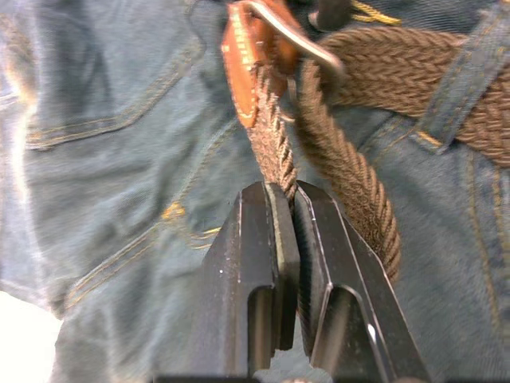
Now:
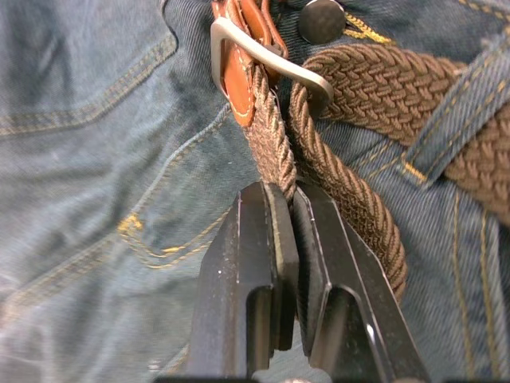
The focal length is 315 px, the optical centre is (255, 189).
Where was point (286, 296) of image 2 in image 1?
on the gripper
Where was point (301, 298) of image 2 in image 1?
on the gripper
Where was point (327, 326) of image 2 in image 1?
on the gripper
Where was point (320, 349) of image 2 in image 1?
on the gripper
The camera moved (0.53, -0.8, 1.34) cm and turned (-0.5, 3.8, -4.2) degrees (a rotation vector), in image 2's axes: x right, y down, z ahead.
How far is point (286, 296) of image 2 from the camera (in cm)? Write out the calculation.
Same point in image 1: it moves with the camera, so can't triangulate
Depth ≈ 6.4 cm
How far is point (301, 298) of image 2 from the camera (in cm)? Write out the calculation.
Same point in image 1: it moves with the camera, so can't triangulate
Depth ≈ 6.8 cm
